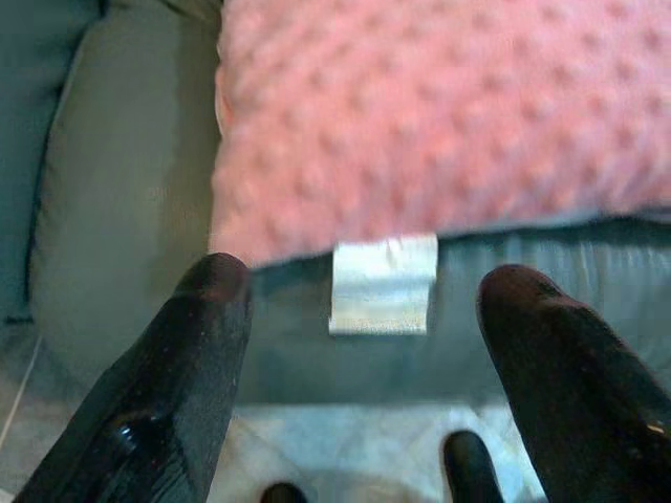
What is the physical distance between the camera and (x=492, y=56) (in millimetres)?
167

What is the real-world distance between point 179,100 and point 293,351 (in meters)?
0.163

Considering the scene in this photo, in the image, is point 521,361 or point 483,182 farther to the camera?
point 483,182

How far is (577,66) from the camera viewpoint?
173mm

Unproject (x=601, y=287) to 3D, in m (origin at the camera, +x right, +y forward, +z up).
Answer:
(0.153, 0.249, -0.022)

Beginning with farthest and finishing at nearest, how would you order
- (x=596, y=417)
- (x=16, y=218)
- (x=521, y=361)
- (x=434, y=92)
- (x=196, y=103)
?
(x=196, y=103), (x=16, y=218), (x=434, y=92), (x=521, y=361), (x=596, y=417)

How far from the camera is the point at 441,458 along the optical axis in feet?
2.108

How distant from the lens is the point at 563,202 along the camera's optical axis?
0.598 feet

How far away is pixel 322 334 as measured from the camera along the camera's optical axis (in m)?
0.240

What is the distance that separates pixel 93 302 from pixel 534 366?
0.738ft

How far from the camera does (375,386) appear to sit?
261 millimetres

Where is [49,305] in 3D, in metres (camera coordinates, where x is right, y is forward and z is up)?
(-0.156, 0.226, -0.030)

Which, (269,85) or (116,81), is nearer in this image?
(269,85)

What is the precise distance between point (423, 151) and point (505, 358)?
10.1 centimetres

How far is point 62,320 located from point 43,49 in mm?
156

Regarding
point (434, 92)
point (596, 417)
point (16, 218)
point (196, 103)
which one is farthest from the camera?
point (196, 103)

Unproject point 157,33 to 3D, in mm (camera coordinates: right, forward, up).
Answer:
(-121, 280, 144)

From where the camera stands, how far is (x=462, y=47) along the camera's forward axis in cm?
16.7

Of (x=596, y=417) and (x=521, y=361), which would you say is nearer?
(x=596, y=417)

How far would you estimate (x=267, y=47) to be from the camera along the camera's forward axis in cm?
17.1

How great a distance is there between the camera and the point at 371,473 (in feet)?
2.076

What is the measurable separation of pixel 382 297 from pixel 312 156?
73 millimetres

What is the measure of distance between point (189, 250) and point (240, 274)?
142mm
